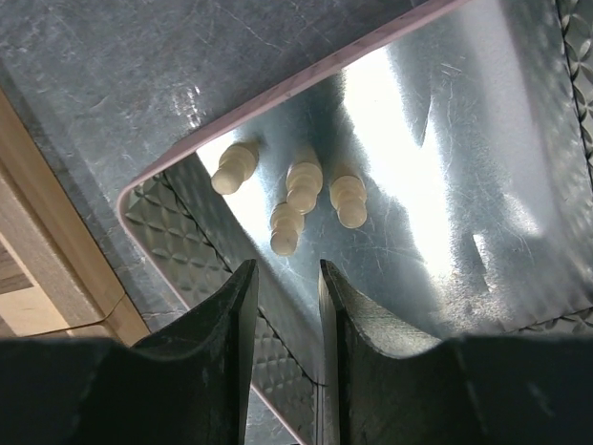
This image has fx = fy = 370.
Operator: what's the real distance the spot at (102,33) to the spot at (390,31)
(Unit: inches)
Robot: 4.6 inches
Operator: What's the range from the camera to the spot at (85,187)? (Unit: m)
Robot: 0.184 meters
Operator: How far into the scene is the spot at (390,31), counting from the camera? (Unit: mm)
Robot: 113 millimeters
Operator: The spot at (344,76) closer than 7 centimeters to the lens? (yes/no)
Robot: No
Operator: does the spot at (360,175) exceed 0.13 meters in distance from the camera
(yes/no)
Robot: Yes
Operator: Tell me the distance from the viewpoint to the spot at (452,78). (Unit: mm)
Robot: 146 millimeters
